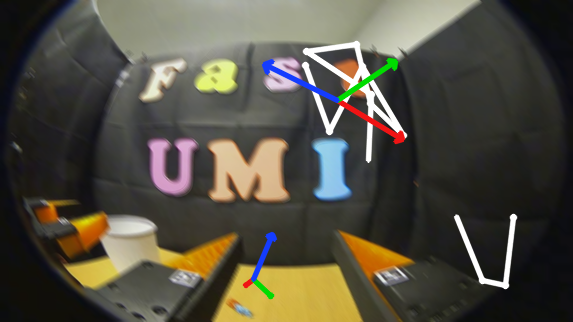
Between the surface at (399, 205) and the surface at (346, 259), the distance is 85 centimeters.
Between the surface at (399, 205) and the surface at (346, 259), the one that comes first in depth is the surface at (346, 259).
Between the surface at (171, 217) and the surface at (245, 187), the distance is 39 centimeters.
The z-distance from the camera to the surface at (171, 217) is 69 centimeters.
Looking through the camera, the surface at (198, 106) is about 75 centimeters away.
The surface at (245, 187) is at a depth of 73 centimeters.
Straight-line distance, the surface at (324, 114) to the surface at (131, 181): 99 centimeters.
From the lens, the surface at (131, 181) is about 68 centimeters away.
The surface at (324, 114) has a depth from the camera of 78 centimeters.
